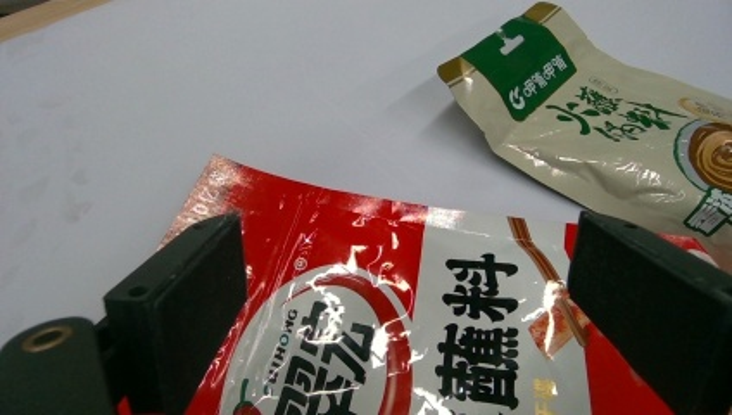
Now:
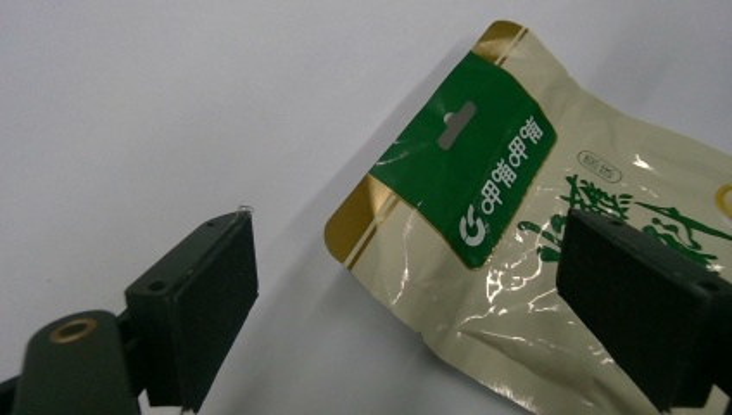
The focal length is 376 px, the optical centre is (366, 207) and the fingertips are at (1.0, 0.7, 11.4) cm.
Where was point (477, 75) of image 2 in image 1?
[526, 25]
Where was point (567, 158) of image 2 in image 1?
[582, 79]
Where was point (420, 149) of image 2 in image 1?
[489, 51]
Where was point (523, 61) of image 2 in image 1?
[558, 24]
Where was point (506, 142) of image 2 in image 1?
[542, 64]
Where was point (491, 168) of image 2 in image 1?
[531, 74]
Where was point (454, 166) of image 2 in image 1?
[509, 64]
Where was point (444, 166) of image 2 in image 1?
[503, 63]
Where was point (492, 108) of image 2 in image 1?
[534, 43]
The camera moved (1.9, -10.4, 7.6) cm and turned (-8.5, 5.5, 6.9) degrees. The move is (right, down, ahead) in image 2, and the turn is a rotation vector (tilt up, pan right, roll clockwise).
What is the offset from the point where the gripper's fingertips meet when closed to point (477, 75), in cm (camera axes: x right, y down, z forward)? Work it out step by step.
Same point in image 1: (526, 25)
Lens distortion: small
With the camera's turn undone = (526, 25) rotated by (8.5, -5.5, -6.9) degrees = (470, -59)
Disparity in y = -59 − 75 = -134 px
Pixels from centre = -59 − 207 = -266 px
Depth = (focal length × move down − pixels from centre × move ahead) / disparity = (376 × (-10.4) − (-266) × 7.6) / (-134) = (-3910.4 − (-2021.6)) / (-134) = -1888.8 / (-134) = 14.1 cm
Right of the camera = (x − centre x) × depth / focal length = (477 − 366) × 14.1 / 376 = 4.2 cm
Down from the camera = (y − centre y) × depth / focal length = (75 − 207) × 14.1 / 376 = -5.0 cm
From the fingertips = (right, down, depth) − fingertips = (4.2, -5.0, 14.1) − (1.0, 0.7, 11.4) = (3.2, -5.7, 2.7) cm
Would closing now pinch that exact spot? no
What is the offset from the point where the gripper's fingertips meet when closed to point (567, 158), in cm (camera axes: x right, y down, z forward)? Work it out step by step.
Same point in image 1: (582, 79)
Lens distortion: small
With the camera's turn undone = (582, 79) rotated by (8.5, -5.5, -6.9) degrees = (529, -3)
Disparity in y = -3 − 158 = -161 px
Pixels from centre = -3 − 207 = -210 px
Depth = (focal length × move down − pixels from centre × move ahead) / disparity = (376 × (-10.4) − (-210) × 7.6) / (-161) = (-3910.4 − (-1596)) / (-161) = -2314.4 / (-161) = 14.4 cm
Right of the camera = (x − centre x) × depth / focal length = (567 − 366) × 14.4 / 376 = 7.7 cm
Down from the camera = (y − centre y) × depth / focal length = (158 − 207) × 14.4 / 376 = -1.9 cm
From the fingertips = (right, down, depth) − fingertips = (7.7, -1.9, 14.4) − (1.0, 0.7, 11.4) = (6.7, -2.6, 3.0) cm
Would closing now pinch that exact spot? no
